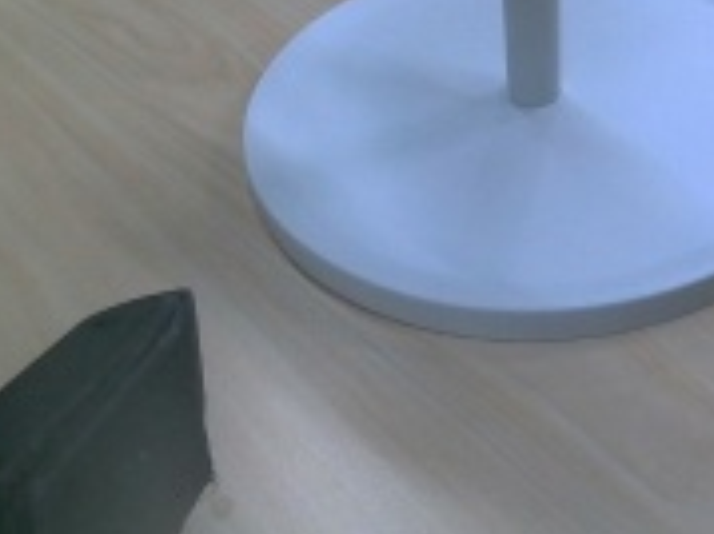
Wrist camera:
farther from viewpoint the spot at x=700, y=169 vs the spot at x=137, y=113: the spot at x=137, y=113
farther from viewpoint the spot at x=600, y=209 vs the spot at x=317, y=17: the spot at x=317, y=17
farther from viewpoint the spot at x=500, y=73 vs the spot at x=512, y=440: the spot at x=500, y=73
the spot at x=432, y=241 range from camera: 26.2 cm
